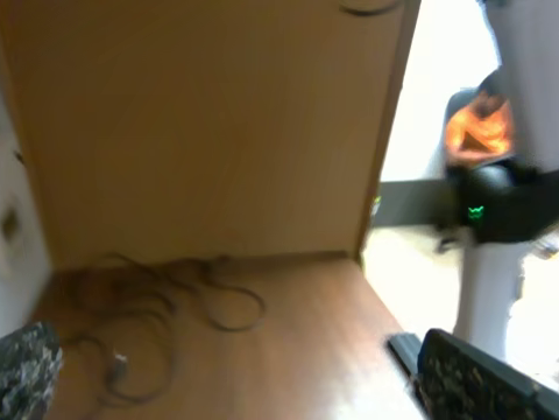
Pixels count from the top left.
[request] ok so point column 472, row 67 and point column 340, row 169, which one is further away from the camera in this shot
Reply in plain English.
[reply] Point column 472, row 67 is further away.
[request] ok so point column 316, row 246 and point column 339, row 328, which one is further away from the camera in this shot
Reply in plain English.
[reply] Point column 316, row 246 is further away.
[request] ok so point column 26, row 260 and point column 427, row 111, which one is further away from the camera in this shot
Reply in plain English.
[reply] Point column 427, row 111 is further away.
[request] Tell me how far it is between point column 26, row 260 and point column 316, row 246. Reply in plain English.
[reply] They're about 28.4 inches apart.
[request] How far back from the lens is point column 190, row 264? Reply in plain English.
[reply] Its depth is about 39.0 inches.
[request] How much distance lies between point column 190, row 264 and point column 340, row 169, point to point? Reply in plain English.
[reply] It's about 18.2 inches.
